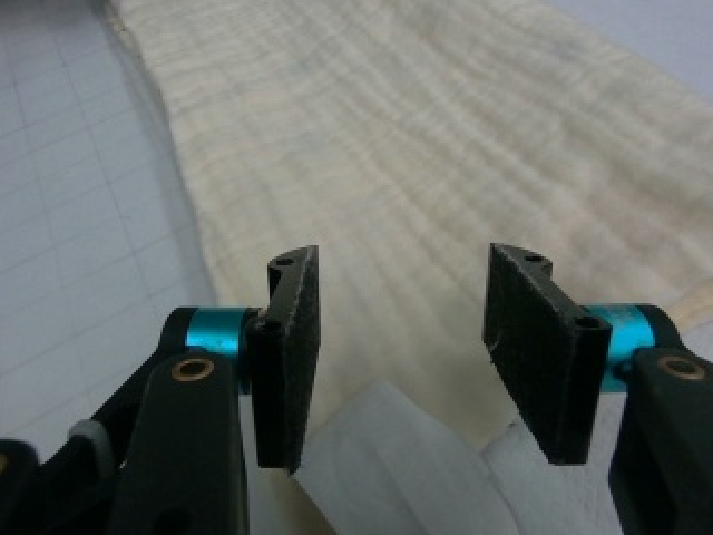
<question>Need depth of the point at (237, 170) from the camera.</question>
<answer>Roughly 6.8 in</answer>
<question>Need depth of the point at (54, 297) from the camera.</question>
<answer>Roughly 5.9 in</answer>
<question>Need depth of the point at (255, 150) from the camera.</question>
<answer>Roughly 7.0 in</answer>
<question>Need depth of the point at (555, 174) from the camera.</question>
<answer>Roughly 6.0 in</answer>
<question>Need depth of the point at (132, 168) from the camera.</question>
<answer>Roughly 7.1 in</answer>
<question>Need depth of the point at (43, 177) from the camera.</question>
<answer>Roughly 7.2 in</answer>
